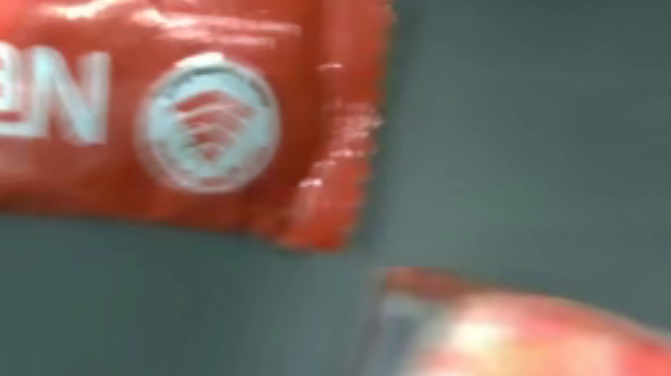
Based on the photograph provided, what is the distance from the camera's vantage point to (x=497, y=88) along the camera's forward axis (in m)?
0.11

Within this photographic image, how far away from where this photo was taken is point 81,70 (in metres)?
0.09

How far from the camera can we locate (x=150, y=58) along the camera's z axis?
0.310 feet

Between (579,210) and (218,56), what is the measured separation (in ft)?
0.17

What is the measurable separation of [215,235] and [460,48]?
0.130ft

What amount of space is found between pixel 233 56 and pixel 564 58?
44 mm

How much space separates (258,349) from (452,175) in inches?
1.36

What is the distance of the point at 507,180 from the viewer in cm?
11.2

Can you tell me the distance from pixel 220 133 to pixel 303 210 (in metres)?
0.01

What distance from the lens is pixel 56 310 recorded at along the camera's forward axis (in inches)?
3.96

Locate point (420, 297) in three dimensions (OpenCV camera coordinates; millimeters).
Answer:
(11, 15, 110)

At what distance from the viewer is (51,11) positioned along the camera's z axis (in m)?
0.09

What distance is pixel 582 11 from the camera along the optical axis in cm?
11.1

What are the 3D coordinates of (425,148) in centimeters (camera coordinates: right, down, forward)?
(1.1, -0.5, 10.9)

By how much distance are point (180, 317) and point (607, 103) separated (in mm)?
63

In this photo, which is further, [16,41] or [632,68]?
[632,68]

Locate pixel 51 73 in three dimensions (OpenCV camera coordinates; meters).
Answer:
(-0.033, -0.013, 0.092)

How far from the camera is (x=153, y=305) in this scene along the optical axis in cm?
10.4

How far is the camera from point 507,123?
4.36 inches

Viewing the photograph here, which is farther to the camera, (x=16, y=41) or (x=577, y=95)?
(x=577, y=95)
